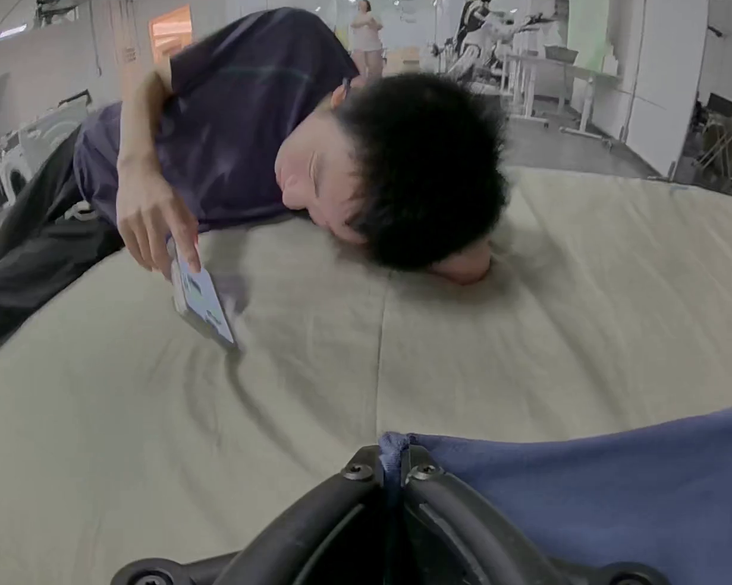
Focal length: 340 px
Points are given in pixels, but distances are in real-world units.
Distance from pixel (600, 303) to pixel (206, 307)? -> 406 millimeters
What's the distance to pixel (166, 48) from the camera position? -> 4748 millimeters
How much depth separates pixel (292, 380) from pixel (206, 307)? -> 43 millimeters
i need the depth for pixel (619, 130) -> 2427 millimeters
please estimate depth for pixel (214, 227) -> 494 millimeters
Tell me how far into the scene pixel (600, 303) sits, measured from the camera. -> 305 millimeters
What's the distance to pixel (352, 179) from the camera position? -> 283 millimeters
